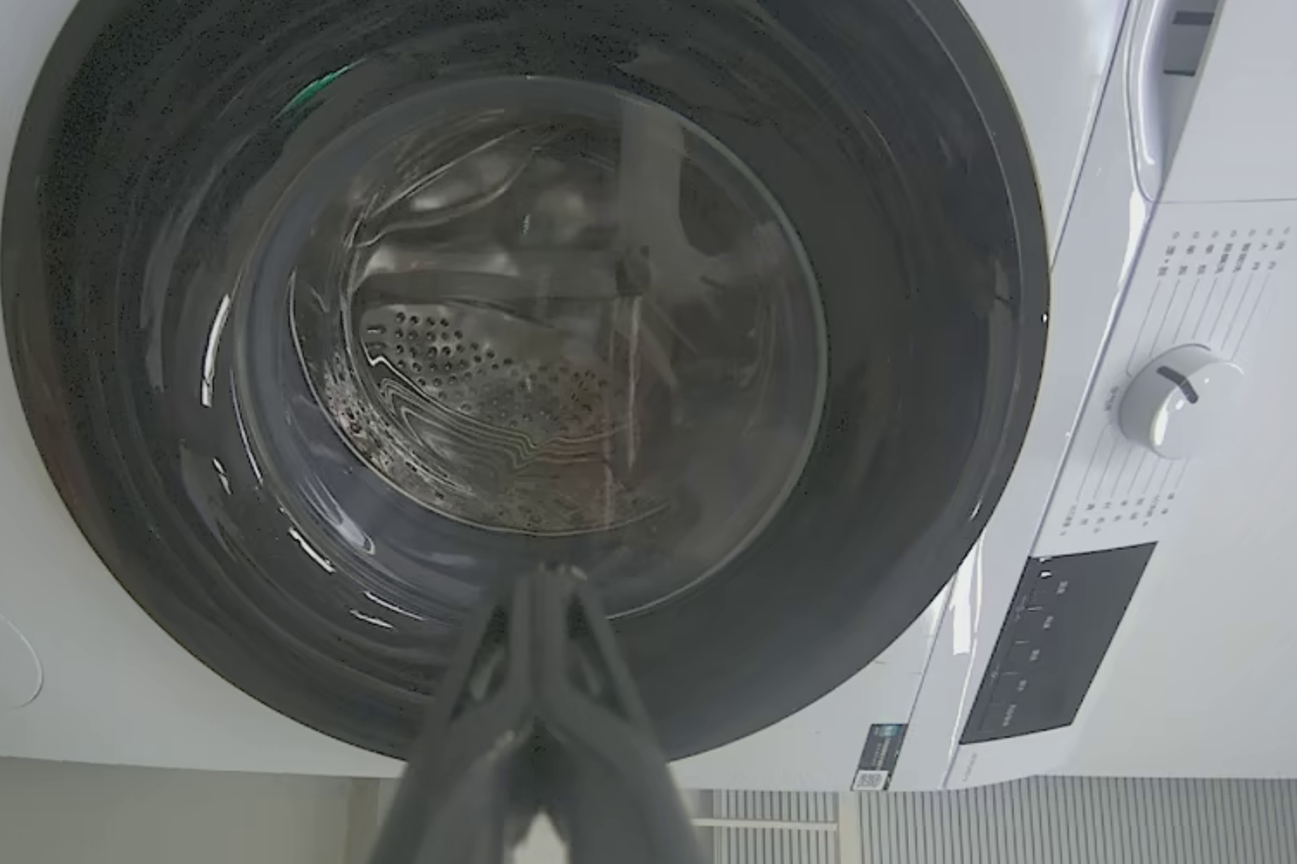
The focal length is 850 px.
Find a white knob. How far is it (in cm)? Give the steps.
Pixel: (1185, 393)
Endpoints: (1152, 450), (1209, 351)
Size in the image = sqrt((1209 - 1152)^2 + (450 - 351)^2) = 114 px
Real size: about 5.5 cm
Depth = focal length * real size / size in the image = 850 * 5.5 / 114 = 41.0 cm
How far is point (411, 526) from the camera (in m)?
0.548
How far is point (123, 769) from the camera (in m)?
0.928
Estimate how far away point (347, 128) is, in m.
0.396
